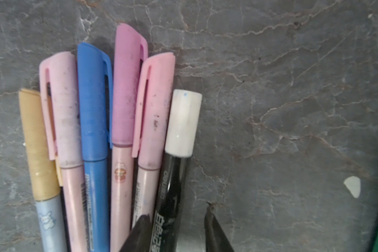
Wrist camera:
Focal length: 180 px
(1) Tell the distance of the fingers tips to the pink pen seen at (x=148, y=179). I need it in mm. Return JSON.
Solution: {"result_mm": 26}
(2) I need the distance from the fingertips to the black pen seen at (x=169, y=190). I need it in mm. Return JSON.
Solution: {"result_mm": 17}
